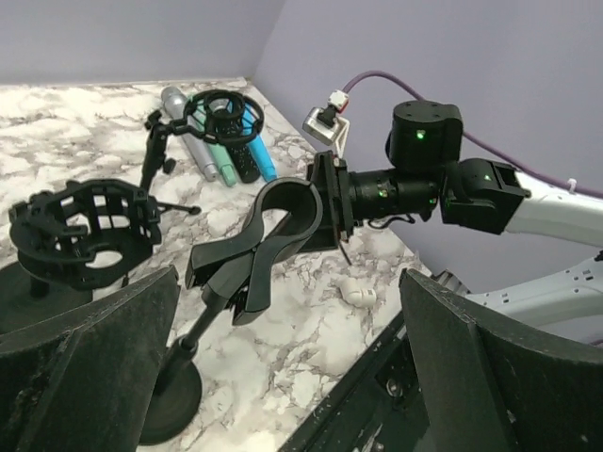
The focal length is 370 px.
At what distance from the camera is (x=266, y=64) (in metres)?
1.008

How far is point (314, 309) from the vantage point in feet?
2.074

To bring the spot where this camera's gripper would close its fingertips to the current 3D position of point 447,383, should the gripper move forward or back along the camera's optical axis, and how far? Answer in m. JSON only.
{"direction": "back", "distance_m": 0.048}

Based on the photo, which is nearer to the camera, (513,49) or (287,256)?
(287,256)

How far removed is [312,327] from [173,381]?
240 millimetres

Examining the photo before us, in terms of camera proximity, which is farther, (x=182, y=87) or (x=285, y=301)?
(x=182, y=87)

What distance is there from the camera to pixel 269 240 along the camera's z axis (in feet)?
0.723

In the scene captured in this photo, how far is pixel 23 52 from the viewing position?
0.596m

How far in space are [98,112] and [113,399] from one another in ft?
2.320

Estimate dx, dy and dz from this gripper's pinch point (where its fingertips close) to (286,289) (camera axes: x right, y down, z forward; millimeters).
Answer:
(-23, 82, 481)

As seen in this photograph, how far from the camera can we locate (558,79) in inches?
25.35

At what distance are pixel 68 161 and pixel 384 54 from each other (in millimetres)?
661

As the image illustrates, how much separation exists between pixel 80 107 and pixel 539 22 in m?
0.824

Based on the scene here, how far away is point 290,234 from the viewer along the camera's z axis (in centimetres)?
24.7

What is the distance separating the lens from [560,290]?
1.606 feet

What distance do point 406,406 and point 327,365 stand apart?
0.489ft

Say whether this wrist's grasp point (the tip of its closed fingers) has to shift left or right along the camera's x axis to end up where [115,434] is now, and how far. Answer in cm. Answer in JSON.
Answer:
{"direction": "left", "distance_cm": 4.5}

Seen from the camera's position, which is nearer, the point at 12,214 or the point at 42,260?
the point at 42,260

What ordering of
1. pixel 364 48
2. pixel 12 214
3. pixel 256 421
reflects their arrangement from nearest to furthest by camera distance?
pixel 12 214 < pixel 256 421 < pixel 364 48

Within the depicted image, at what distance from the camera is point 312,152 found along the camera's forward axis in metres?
0.944

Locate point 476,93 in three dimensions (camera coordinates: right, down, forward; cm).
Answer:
(34.4, -27.3, 73.0)

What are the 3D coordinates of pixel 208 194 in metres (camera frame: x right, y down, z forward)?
(-0.175, -0.066, 0.677)

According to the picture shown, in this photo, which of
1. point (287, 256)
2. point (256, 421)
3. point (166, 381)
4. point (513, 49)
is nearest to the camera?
point (287, 256)

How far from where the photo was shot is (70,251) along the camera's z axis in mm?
261

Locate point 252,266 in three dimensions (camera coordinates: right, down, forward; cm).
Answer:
(-3.0, 2.1, 21.3)

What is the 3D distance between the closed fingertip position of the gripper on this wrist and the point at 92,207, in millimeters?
246

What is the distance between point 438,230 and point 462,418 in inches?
32.78
